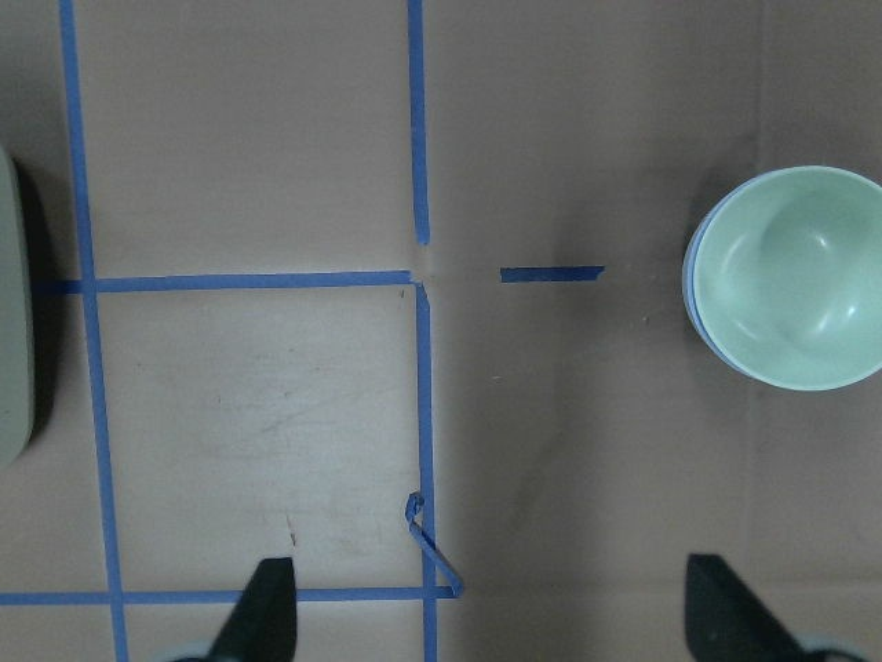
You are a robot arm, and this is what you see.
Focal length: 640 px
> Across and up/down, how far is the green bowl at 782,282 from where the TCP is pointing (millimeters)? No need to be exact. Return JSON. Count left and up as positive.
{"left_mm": -223, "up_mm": 63}
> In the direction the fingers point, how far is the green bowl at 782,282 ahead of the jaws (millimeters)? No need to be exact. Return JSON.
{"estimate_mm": 292}
